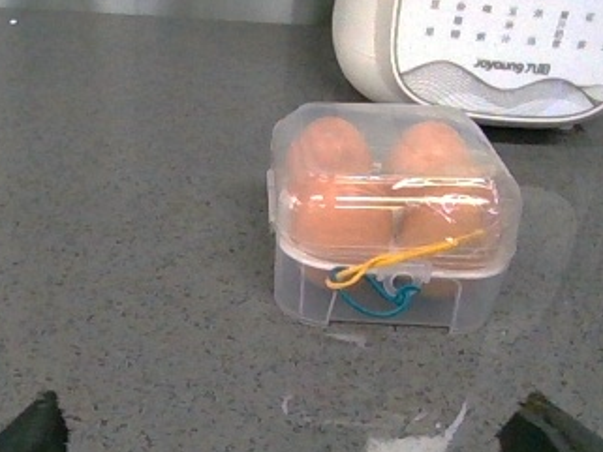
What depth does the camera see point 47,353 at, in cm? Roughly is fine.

28

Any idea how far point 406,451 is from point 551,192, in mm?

247

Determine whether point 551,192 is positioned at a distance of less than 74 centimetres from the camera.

yes

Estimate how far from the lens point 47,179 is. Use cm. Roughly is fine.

41

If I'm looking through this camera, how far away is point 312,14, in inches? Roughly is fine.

29

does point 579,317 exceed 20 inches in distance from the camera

no

